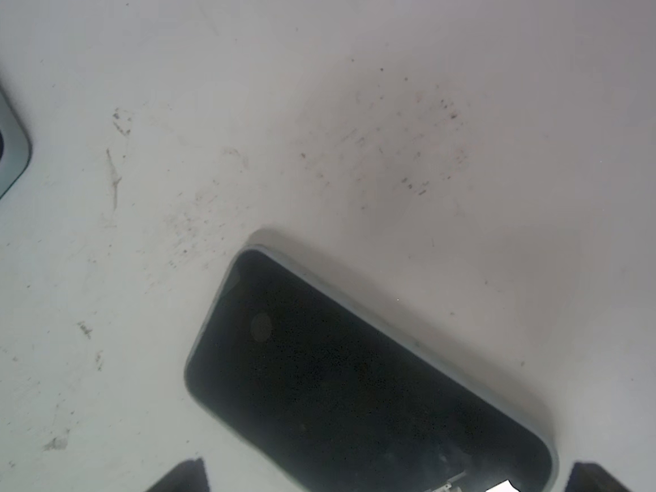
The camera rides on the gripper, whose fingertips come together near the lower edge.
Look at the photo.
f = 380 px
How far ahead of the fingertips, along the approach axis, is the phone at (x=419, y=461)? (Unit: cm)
3.9 cm
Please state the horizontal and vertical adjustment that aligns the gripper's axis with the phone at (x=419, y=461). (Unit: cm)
1.6 cm to the right; 4.5 cm down
